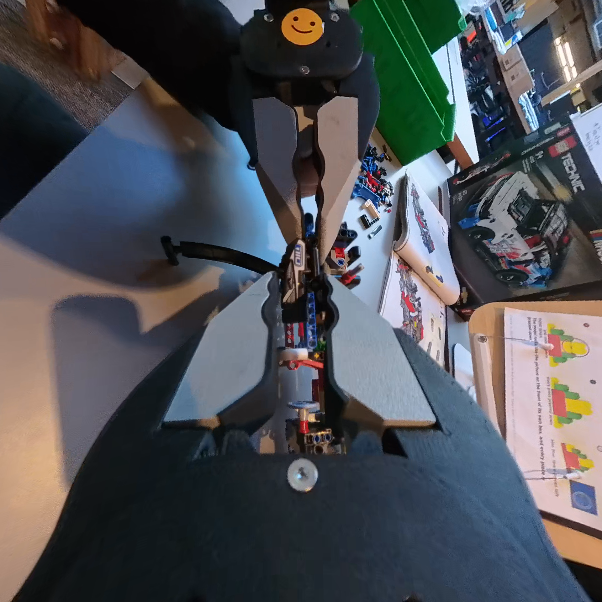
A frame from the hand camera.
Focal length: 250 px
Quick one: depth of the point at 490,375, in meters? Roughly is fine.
0.40m.
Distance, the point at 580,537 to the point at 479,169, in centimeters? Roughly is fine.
77cm.
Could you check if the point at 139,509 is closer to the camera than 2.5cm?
No.
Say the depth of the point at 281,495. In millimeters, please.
47mm.
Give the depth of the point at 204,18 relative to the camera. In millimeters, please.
211mm.
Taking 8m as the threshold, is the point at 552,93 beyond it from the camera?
No.
